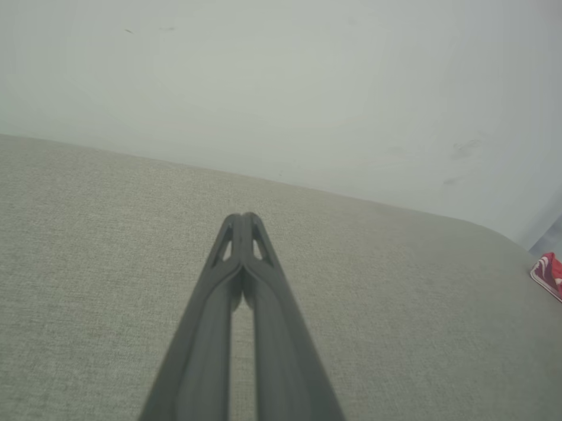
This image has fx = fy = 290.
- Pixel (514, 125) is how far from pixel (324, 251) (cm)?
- around 75.4 centimetres
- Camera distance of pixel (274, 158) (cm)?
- around 70.0 centimetres
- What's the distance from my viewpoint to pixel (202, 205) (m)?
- around 0.354 metres
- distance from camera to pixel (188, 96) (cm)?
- around 58.0 centimetres
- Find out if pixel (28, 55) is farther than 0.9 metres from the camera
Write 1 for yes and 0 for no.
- 0
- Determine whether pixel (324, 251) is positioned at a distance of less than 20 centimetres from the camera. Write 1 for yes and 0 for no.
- 0
